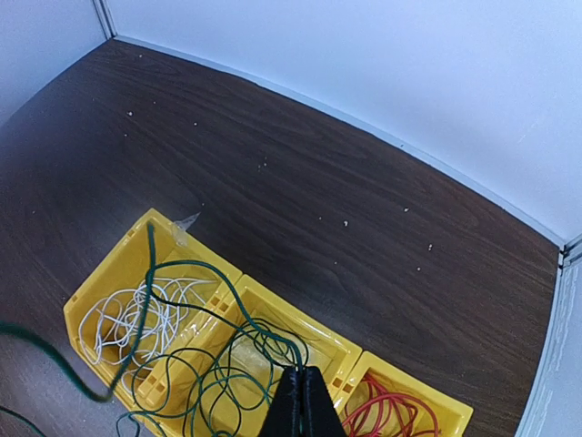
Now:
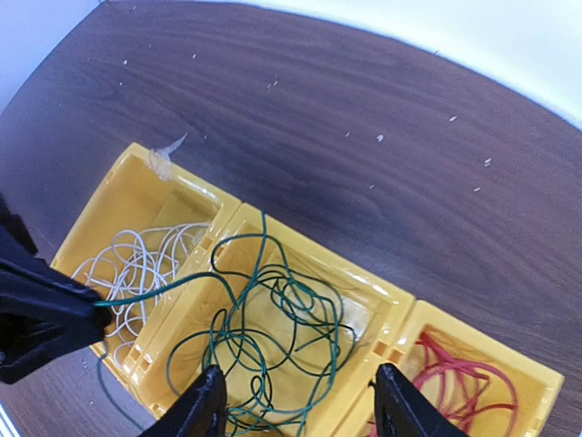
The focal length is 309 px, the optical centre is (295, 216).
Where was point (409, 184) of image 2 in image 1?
[365, 262]
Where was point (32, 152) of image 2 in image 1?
[32, 180]
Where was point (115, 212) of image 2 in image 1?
[129, 263]
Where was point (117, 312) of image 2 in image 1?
[121, 345]
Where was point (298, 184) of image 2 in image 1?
[278, 256]
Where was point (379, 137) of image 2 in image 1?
[345, 223]
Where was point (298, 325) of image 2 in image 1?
[274, 366]
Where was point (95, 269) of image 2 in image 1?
[107, 307]
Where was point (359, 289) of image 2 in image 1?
[322, 340]
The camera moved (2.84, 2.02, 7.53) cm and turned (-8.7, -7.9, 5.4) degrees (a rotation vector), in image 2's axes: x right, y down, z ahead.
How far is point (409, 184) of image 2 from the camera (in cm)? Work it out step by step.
Match in image 1: (365, 262)
Lens distortion: too large to triangulate
Depth by eye ≈ 26.7 cm
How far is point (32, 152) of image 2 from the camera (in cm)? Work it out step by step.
Match in image 1: (32, 180)
Lens distortion: too large to triangulate
Depth by eye ≈ 37.3 cm
